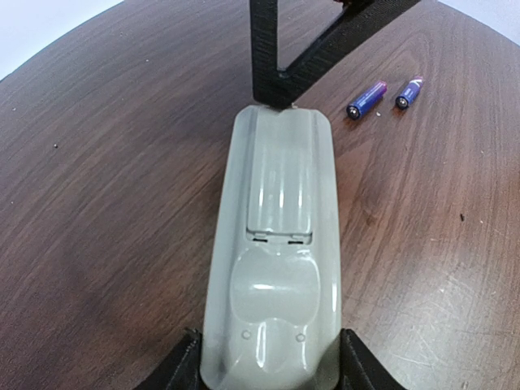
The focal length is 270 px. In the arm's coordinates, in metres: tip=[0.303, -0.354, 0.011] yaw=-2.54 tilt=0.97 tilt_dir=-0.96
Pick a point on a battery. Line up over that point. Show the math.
Battery: at (367, 101)
Spot straight below the gripper: (269, 344)
Error right in the image ≈ 0.061 m
Error up in the image ≈ 0.134 m
Image right, in the arm's axes = (cos(yaw), sin(yaw)) = (cos(-2.54), sin(-2.54)) = (-0.824, -0.566)
Image up, in the arm's axes = (-sin(yaw), cos(yaw)) = (0.566, -0.824)
Move = error right × image right + error up × image up = 0.061 × (-0.824, -0.566) + 0.134 × (0.566, -0.824) = (0.026, -0.145) m
Target = tip + move = (0.303, -0.354) + (0.026, -0.145) = (0.329, -0.499) m
Length of the move = √(0.026² + (-0.145)²) = 0.147 m
Already lined up (within 0.02 m)? 0.147 ≥ 0.02, so no
